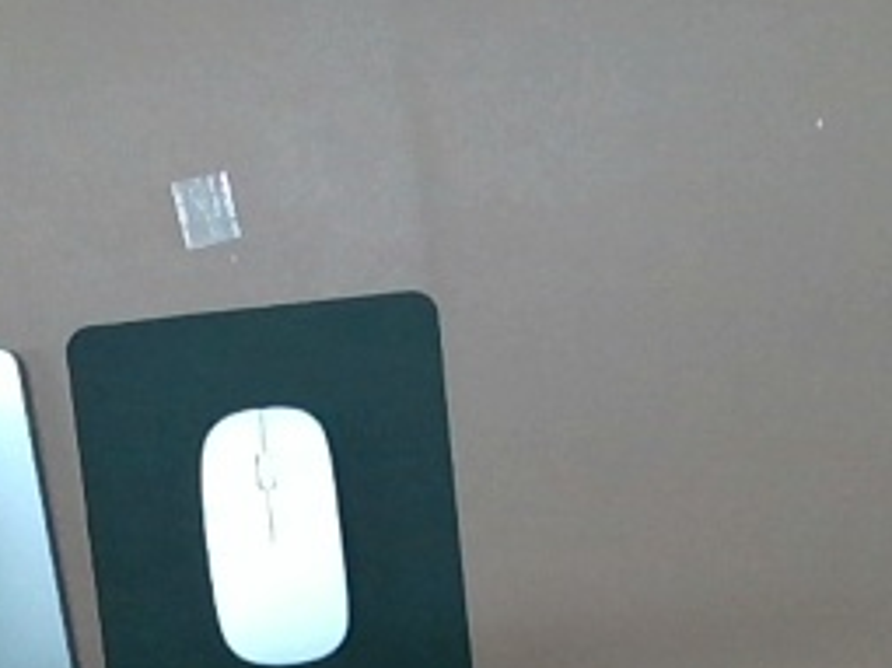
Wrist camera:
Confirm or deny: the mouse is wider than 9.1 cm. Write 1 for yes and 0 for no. 0
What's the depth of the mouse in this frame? 59.4 cm
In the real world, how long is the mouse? 11.3 cm
